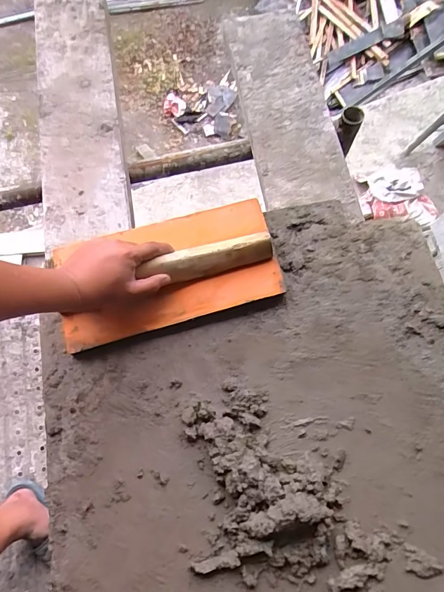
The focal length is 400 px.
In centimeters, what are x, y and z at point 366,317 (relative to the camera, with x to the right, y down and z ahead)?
(21.1, 3.1, 60.5)

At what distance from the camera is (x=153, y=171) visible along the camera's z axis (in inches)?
30.44

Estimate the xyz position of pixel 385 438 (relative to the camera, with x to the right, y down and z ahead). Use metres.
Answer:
(0.219, 0.190, 0.562)

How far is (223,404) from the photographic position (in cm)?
56.7

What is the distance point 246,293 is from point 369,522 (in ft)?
1.086

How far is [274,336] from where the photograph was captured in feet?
1.955

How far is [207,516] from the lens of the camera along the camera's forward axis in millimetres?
532

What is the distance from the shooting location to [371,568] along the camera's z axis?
0.516m

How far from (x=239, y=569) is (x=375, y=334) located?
0.355 metres

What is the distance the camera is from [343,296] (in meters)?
0.616

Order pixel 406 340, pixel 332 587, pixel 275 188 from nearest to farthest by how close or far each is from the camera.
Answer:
pixel 332 587 → pixel 406 340 → pixel 275 188

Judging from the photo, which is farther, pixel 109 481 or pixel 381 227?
pixel 381 227

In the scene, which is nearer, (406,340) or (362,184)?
(406,340)

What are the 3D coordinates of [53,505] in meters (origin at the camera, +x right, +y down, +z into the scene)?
(-0.224, 0.275, 0.535)

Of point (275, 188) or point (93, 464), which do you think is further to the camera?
point (275, 188)

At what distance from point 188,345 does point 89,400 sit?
0.160m

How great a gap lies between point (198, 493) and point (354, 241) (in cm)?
43.1

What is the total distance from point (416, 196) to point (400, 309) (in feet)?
6.526

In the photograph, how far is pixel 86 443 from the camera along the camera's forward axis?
0.557 m

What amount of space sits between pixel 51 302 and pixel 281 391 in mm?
329

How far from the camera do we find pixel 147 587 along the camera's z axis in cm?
50.8

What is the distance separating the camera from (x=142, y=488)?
21.32 inches

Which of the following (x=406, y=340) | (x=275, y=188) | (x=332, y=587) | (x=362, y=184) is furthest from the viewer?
(x=362, y=184)
